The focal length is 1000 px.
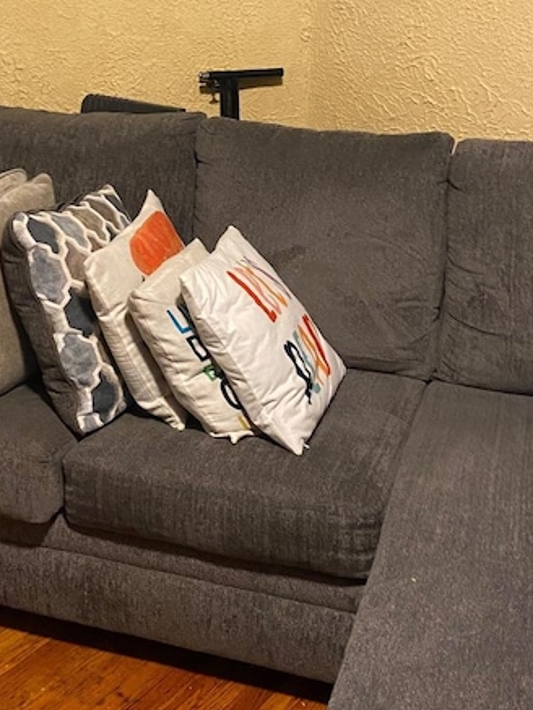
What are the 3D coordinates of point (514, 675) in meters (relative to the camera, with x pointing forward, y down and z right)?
(1.27, 0.39, 0.30)

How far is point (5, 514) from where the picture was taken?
1.78 m

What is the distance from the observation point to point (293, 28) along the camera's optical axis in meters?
2.63

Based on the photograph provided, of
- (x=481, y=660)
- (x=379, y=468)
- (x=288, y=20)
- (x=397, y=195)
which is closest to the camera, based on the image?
(x=481, y=660)

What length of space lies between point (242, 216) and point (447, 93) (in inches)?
29.0

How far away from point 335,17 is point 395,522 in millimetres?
1522

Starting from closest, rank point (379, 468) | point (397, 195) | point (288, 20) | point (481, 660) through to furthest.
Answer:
point (481, 660) < point (379, 468) < point (397, 195) < point (288, 20)

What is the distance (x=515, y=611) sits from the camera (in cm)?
138

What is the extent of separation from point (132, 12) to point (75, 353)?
1.17 meters

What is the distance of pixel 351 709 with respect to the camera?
1233 millimetres

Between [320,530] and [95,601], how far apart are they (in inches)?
19.0

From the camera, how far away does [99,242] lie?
186 cm

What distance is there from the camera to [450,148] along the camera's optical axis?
207 centimetres

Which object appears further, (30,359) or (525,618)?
(30,359)

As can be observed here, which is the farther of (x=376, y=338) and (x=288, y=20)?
(x=288, y=20)

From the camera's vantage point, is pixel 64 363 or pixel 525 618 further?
pixel 64 363

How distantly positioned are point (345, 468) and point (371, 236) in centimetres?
54

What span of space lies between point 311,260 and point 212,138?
1.19 feet

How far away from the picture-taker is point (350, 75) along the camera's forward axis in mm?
2602

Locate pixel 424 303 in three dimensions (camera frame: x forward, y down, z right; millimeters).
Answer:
(2039, -108, 322)

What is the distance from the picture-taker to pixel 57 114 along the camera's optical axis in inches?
88.5

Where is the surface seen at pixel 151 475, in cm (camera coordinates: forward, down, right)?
(171, 20, -20)

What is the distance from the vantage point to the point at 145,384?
1.83m
